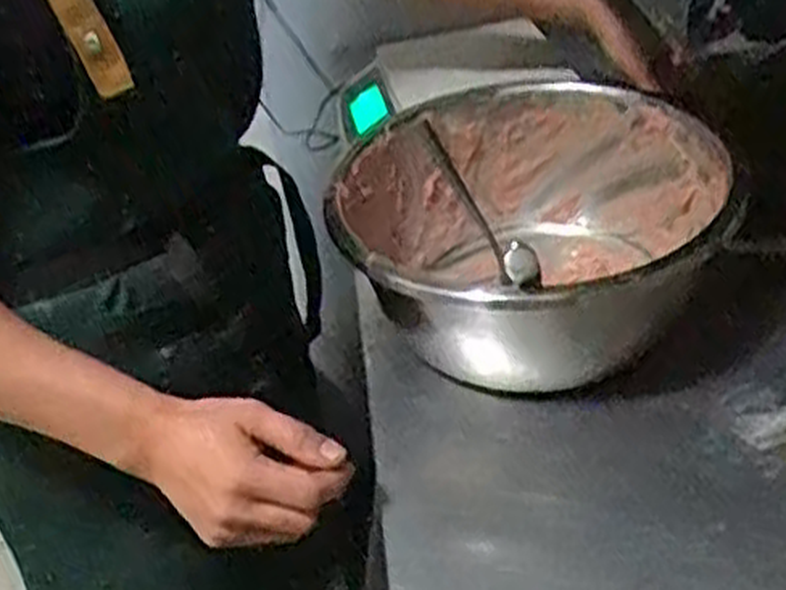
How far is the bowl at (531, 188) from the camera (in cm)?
73.3
